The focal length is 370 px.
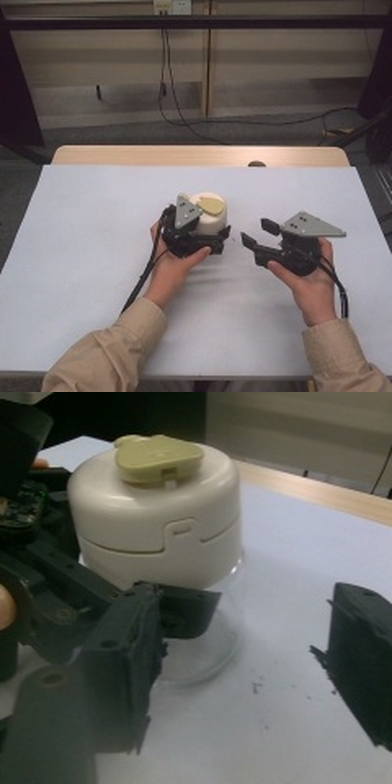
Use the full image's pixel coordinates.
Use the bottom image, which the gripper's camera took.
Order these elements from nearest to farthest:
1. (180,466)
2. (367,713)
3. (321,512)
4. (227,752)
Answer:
1. (367,713)
2. (180,466)
3. (227,752)
4. (321,512)

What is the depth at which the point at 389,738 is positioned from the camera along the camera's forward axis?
76mm

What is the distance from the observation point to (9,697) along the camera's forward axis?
0.21 metres

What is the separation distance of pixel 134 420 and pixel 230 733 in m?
1.09

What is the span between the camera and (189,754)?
18.3 cm

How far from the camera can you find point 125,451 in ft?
0.52

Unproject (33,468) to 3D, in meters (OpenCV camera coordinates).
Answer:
(-0.089, -0.066, 0.208)

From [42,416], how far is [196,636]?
107mm

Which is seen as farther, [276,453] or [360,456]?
[276,453]

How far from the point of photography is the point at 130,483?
15.3 centimetres

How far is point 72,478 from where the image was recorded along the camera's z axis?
0.17 metres

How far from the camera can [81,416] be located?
3.085 ft

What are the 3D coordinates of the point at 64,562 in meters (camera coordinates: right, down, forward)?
(-0.053, -0.010, 0.151)

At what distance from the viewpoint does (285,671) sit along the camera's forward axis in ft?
0.71

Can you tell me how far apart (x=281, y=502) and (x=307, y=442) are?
1227mm

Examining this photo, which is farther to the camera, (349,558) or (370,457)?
(370,457)

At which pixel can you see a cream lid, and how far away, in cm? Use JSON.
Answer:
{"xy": [156, 511], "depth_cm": 14.4}

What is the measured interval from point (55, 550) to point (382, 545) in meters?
0.27
